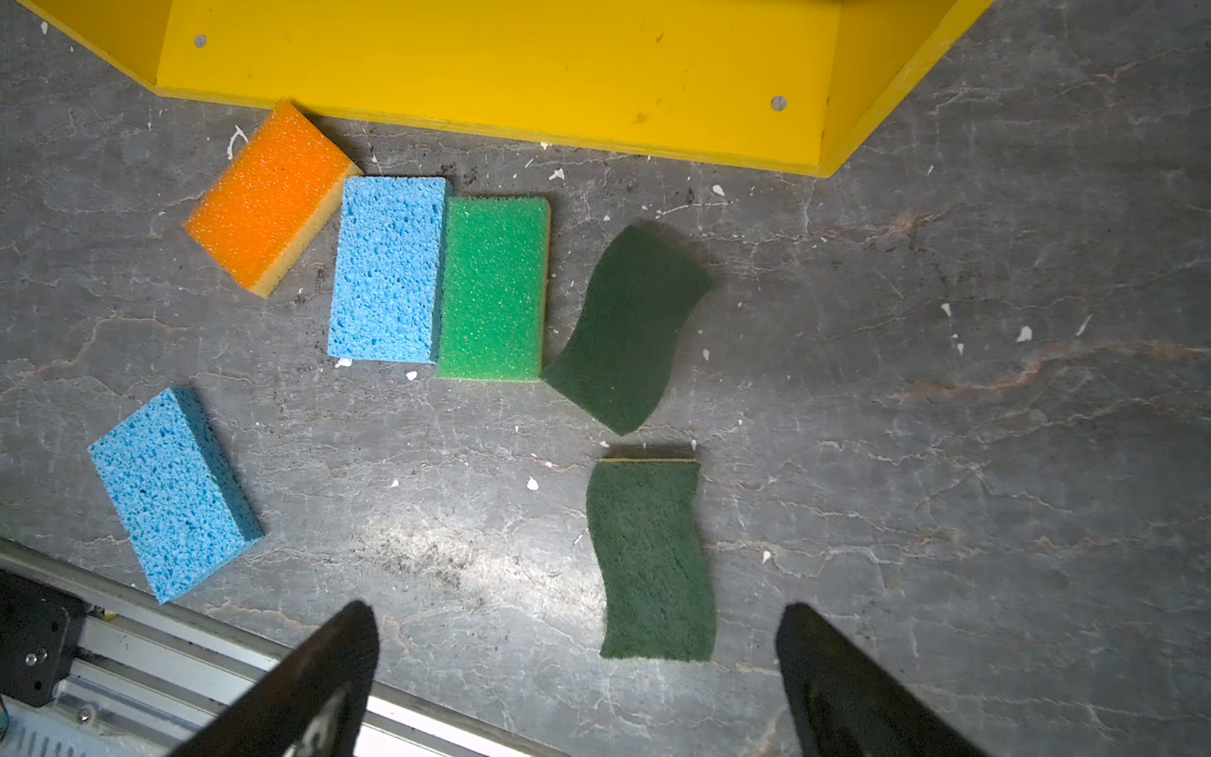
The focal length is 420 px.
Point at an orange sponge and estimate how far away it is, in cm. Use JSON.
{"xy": [272, 196], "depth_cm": 30.0}
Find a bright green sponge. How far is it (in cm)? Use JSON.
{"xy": [494, 289], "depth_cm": 27.8}
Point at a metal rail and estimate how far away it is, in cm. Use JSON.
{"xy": [164, 655], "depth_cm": 30.8}
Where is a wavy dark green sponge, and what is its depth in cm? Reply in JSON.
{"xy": [651, 557], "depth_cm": 25.8}
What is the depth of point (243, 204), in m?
0.302
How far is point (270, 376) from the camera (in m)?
0.313
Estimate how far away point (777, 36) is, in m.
0.279
